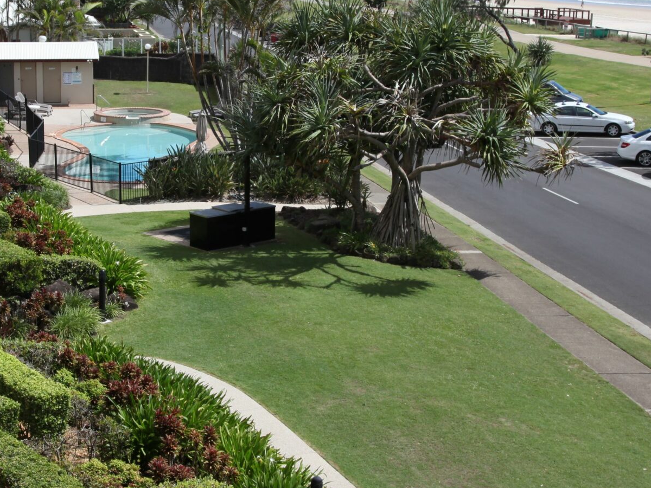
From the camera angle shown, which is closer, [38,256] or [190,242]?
[38,256]

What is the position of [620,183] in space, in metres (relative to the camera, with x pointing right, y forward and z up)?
(10.53, 36.68, 2.22)

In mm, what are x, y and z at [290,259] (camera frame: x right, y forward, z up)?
(-850, 23194, -361)

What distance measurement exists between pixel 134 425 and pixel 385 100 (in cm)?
1317

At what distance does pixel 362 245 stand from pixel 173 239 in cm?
468

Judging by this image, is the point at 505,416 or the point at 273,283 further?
the point at 273,283

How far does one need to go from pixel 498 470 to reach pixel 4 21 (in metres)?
47.8

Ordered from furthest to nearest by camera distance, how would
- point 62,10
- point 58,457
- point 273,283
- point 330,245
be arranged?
point 62,10
point 330,245
point 273,283
point 58,457

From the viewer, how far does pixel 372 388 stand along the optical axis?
15710 millimetres

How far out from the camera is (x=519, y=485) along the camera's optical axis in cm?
1305

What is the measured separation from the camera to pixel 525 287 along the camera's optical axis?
2259 cm

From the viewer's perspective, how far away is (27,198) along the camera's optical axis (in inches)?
891

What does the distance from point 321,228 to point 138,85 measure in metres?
31.9

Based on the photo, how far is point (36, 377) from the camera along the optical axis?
1151cm

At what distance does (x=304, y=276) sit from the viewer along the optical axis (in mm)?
21790

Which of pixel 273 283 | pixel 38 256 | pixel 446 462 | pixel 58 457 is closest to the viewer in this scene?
pixel 58 457

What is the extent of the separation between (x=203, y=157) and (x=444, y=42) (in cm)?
951

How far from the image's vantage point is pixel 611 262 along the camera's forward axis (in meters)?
25.6

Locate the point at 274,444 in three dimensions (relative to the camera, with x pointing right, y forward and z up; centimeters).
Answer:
(-71, 1337, -272)

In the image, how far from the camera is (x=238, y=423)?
503 inches

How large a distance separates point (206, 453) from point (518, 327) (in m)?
9.62

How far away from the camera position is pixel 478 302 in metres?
20.9

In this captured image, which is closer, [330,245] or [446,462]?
[446,462]
